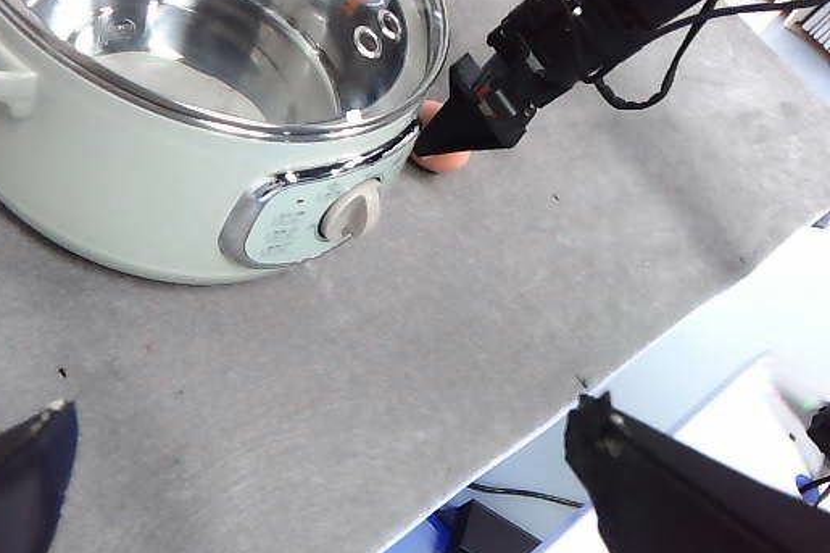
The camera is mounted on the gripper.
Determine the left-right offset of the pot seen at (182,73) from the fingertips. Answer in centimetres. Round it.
Left 9 centimetres
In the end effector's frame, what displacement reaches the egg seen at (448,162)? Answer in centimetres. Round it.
Right 9 centimetres, down 4 centimetres, forward 41 centimetres
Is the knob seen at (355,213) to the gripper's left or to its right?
Right
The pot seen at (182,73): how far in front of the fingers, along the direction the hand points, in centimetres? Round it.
38 centimetres
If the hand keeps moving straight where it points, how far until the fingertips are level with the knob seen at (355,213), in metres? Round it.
0.23 metres
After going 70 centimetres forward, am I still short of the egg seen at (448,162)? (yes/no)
No
